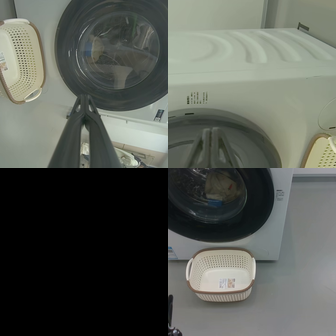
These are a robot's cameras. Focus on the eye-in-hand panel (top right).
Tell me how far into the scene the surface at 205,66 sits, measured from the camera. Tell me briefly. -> The surface at 205,66 appears at a camera distance of 48.7 centimeters.
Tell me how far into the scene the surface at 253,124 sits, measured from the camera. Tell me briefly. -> The surface at 253,124 appears at a camera distance of 49.8 centimeters.
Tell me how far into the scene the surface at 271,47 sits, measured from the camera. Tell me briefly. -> The surface at 271,47 appears at a camera distance of 65.7 centimeters.
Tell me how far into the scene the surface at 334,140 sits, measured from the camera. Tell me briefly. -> The surface at 334,140 appears at a camera distance of 50.9 centimeters.
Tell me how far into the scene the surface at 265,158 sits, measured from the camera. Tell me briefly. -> The surface at 265,158 appears at a camera distance of 52.6 centimeters.
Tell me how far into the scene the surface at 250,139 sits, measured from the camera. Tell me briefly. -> The surface at 250,139 appears at a camera distance of 48.2 centimeters.
